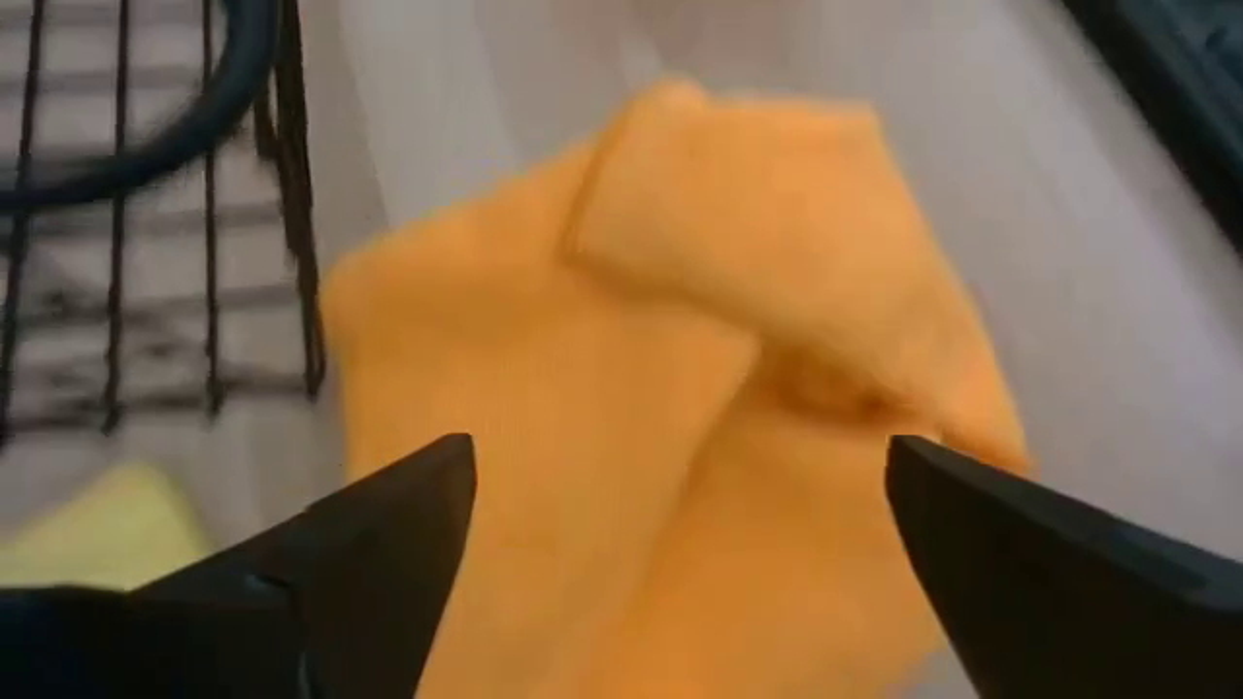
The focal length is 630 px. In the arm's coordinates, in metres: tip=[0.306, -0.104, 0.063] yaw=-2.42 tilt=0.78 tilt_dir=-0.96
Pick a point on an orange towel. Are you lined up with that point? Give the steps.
Orange towel: pixel (680, 319)
Where the gripper would land if it went straight down: (637, 519)
Error right in the picture ≈ 0.012 m
Error up in the picture ≈ 0.055 m
Picture right, in the arm's axes = (cos(yaw), sin(yaw)) = (cos(-2.42), sin(-2.42)) = (-0.751, -0.661)
Picture up, in the arm's axes = (-sin(yaw), cos(yaw)) = (0.661, -0.751)
Move = error right × picture right + error up × picture up = 0.012 × (-0.751, -0.661) + 0.055 × (0.661, -0.751) = (0.027, -0.049) m
New position = tip + move = (0.306, -0.104) + (0.027, -0.049) = (0.333, -0.153) m
Distance to move = √(0.027² + (-0.049)²) = 0.056 m
Lined up (within 0.02 m)? 0.056 ≥ 0.02, so no
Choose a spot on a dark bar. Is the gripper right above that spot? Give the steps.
Dark bar: pixel (20, 245)
Where the gripper would land if it went straight down: (637, 519)
Error right in the picture ≈ -0.173 m
Error up in the picture ≈ 0.070 m
Picture right, in the arm's axes = (cos(yaw), sin(yaw)) = (cos(-2.42), sin(-2.42)) = (-0.751, -0.661)
Picture up, in the arm's axes = (-sin(yaw), cos(yaw)) = (0.661, -0.751)
Move = error right × picture right + error up × picture up = -0.173 × (-0.751, -0.661) + 0.070 × (0.661, -0.751) = (0.176, 0.062) m
New position = tip + move = (0.306, -0.104) + (0.176, 0.062) = (0.482, -0.042) m
Distance to move = √(0.176² + 0.062²) = 0.187 m
Lined up (within 0.02 m)? 0.187 ≥ 0.02, so no
